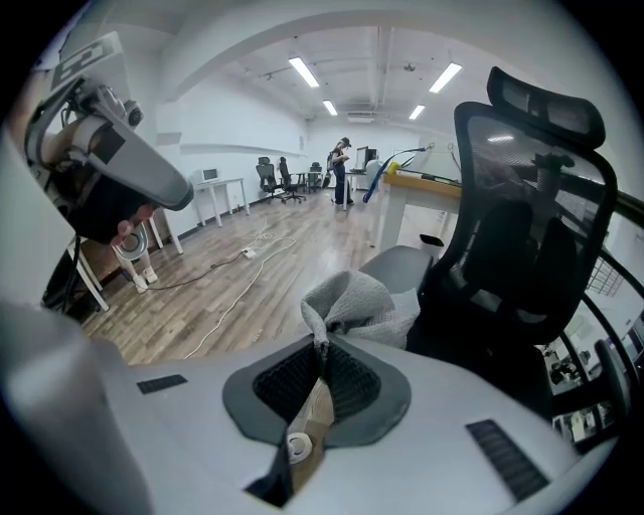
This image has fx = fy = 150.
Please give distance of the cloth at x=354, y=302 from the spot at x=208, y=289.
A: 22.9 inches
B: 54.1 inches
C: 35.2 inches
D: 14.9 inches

B

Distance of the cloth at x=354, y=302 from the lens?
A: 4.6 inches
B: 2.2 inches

A

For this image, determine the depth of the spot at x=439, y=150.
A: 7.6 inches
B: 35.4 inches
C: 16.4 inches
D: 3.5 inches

C

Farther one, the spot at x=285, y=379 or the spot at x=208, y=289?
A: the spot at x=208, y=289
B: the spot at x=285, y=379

A

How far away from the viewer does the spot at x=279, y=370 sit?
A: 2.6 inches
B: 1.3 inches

A

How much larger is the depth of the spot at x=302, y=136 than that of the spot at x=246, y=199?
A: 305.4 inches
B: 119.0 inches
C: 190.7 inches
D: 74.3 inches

D

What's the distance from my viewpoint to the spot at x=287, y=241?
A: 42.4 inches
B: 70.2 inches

B

